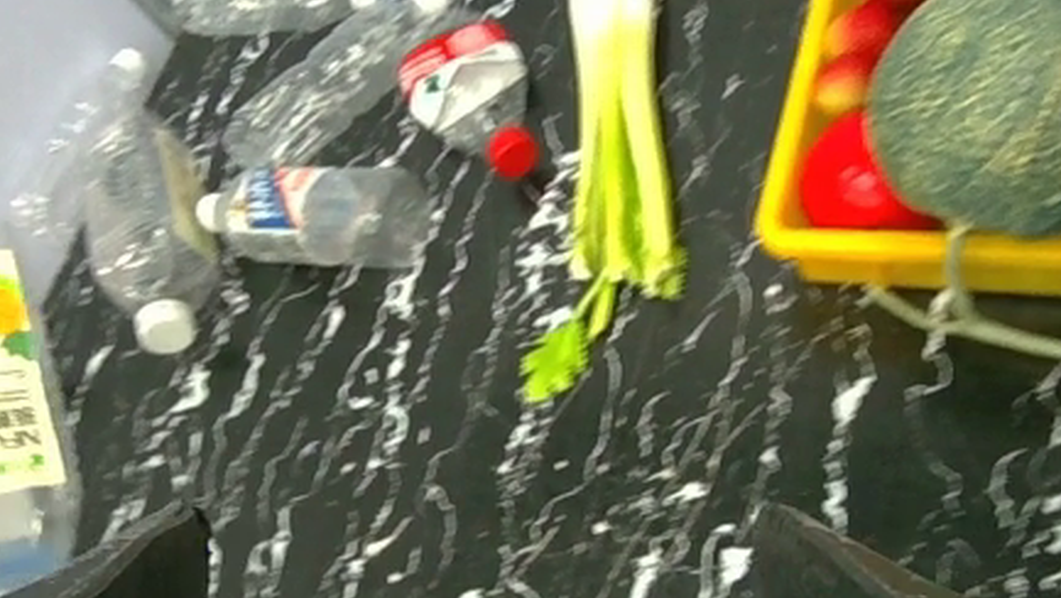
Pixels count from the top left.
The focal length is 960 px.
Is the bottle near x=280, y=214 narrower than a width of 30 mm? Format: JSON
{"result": false}
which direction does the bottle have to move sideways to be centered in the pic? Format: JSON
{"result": "right"}
